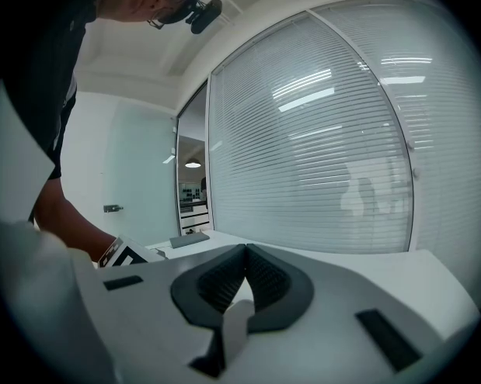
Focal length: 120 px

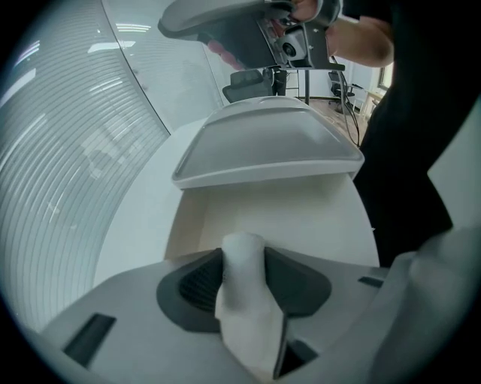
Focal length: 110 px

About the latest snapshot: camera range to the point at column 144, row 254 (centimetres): 15
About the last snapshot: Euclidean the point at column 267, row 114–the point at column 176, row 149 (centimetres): 34
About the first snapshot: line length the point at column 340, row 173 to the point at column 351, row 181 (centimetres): 5
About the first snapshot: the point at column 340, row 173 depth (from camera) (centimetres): 35
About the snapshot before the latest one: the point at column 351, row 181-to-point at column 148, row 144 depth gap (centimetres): 90
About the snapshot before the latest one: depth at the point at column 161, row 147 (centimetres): 136
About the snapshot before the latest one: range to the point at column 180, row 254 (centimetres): 49
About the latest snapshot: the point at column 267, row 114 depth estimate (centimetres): 16
